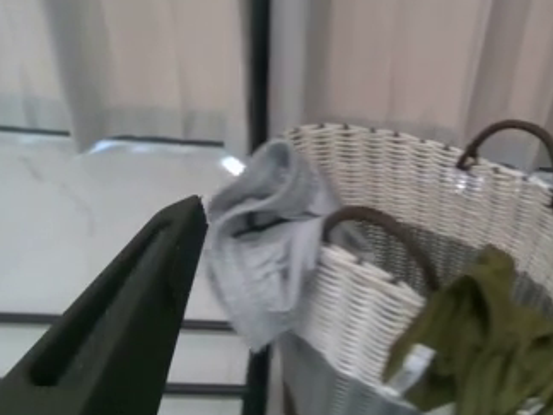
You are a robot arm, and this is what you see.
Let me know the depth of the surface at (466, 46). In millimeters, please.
I'd estimate 1361 millimeters.
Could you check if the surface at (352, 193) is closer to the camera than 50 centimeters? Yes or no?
No
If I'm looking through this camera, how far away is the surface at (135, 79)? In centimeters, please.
It's about 154.0 centimeters away.
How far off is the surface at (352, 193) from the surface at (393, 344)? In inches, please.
15.2 inches or so.
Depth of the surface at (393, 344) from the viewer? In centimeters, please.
The camera is 46.8 centimeters from the surface at (393, 344).
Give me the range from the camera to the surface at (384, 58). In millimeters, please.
It's roughly 1427 millimeters from the lens.
